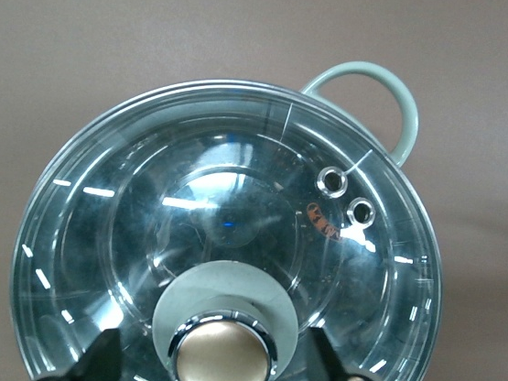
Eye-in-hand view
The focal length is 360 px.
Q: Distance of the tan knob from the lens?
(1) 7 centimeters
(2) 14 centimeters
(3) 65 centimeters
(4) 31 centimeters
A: 2
